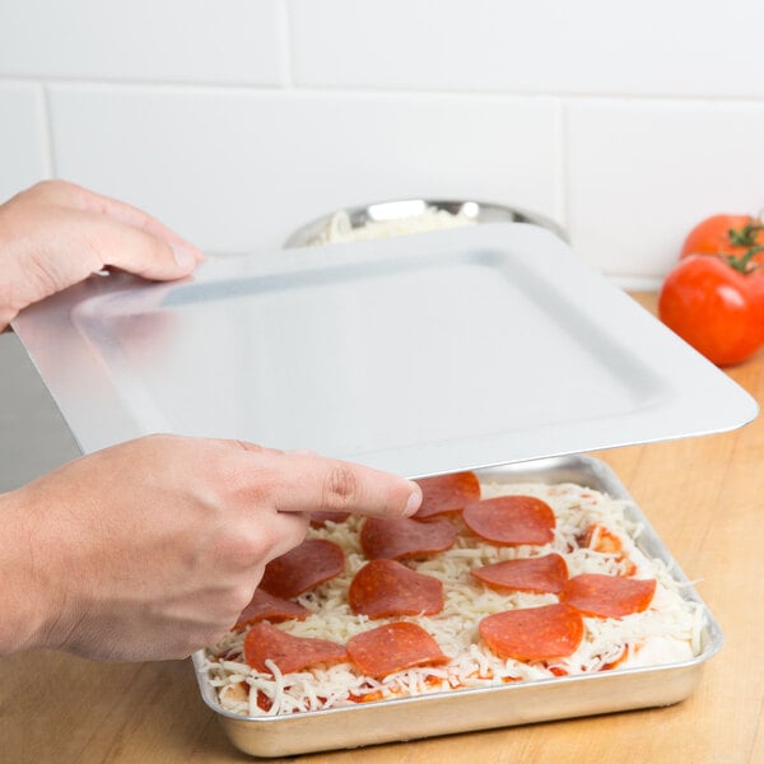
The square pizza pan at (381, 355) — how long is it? 36.6 cm
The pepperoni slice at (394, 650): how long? 4.3 cm
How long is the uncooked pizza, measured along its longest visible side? 22.7 cm
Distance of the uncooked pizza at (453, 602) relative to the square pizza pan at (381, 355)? 12.8 cm
